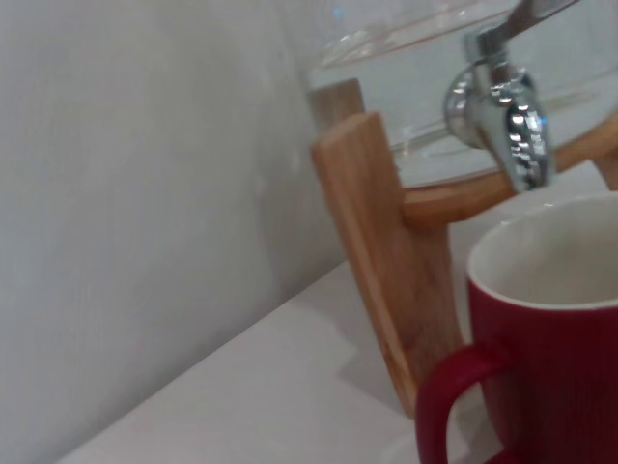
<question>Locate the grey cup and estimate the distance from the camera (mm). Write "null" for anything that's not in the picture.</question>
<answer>null</answer>
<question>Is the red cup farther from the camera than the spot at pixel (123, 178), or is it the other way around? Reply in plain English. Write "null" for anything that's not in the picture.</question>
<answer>Farther: the spot at pixel (123, 178)</answer>
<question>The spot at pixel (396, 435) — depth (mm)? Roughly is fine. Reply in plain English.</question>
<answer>The depth is 278mm.</answer>
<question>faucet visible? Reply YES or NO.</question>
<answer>YES</answer>
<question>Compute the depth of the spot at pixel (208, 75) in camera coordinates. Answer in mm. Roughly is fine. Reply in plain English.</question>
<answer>Depth: 397mm.</answer>
